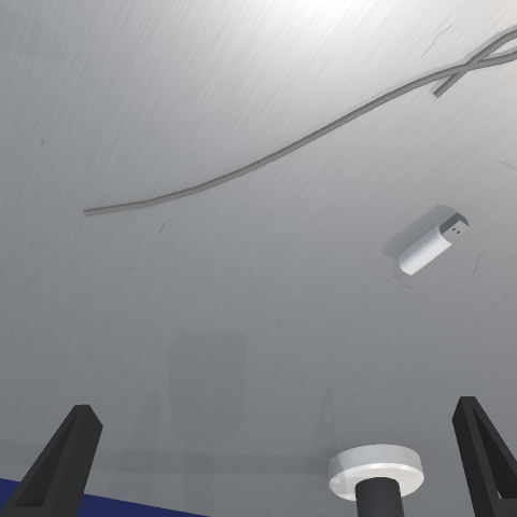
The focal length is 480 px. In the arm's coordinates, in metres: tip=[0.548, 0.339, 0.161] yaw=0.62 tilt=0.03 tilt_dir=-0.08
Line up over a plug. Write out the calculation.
Plug: pixel (432, 243)
Spot straight below the gripper: (276, 145)
Offset right in the picture ≈ 0.076 m
Offset up in the picture ≈ -0.055 m
Picture right, in the arm's axes = (cos(yaw), sin(yaw)) = (cos(0.62), sin(0.62)) = (0.814, 0.581)
Picture up, in the arm's axes = (-sin(yaw), cos(yaw)) = (-0.581, 0.814)
Move = offset right × picture right + offset up × picture up = 0.076 × (0.814, 0.581) + (-0.055) × (-0.581, 0.814) = (0.094, -0.001) m
New position = tip + move = (0.548, 0.339) + (0.094, -0.001) = (0.642, 0.338) m
Length of the move = √(0.094² + (-0.001)²) = 0.094 m
Lined up already (within 0.02 m)? 0.094 ≥ 0.02, so no
